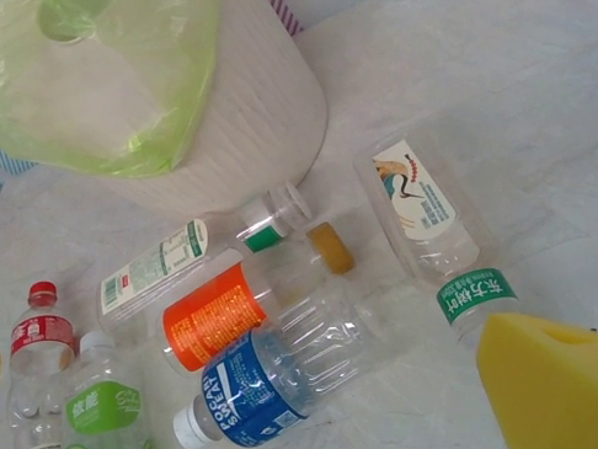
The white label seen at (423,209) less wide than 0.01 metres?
no

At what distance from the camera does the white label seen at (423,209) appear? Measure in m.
0.301 metres

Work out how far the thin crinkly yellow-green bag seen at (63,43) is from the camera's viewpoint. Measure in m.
0.283 metres

